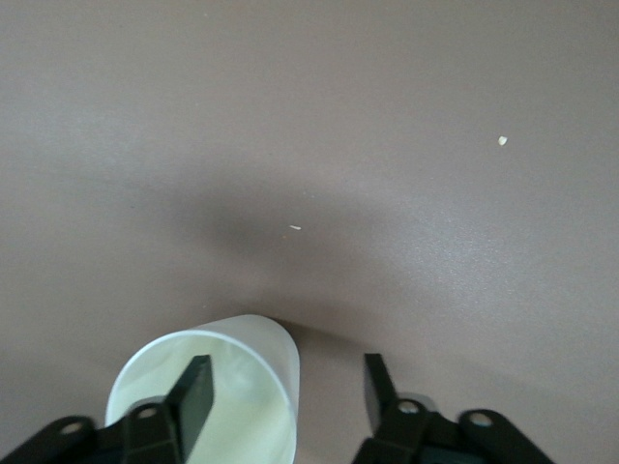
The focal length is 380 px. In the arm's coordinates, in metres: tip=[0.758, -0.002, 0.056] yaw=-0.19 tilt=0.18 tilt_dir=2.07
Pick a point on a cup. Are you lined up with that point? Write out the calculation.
Cup: pixel (250, 425)
Spot straight below the gripper: (287, 369)
Gap right in the picture ≈ -0.026 m
Gap up in the picture ≈ -0.043 m
Picture right, in the arm's axes = (cos(yaw), sin(yaw)) = (cos(-0.19), sin(-0.19)) = (0.982, -0.189)
Picture up, in the arm's axes = (-sin(yaw), cos(yaw)) = (0.189, 0.982)
Move = gap right × picture right + gap up × picture up = -0.026 × (0.982, -0.189) + (-0.043) × (0.189, 0.982) = (-0.034, -0.037) m
New position = tip + move = (0.758, -0.002) + (-0.034, -0.037) = (0.724, -0.039) m
Distance to move = √((-0.034)² + (-0.037)²) = 0.050 m
Lined up (within 0.02 m)? 0.050 ≥ 0.02, so no
